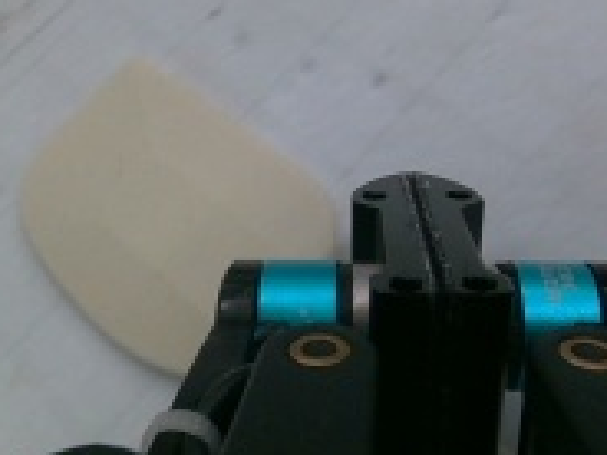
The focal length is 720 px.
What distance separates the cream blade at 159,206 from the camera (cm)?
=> Roughly 12.9 cm
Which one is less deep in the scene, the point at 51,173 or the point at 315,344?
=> The point at 315,344
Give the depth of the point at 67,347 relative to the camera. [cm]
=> Roughly 12.1 cm
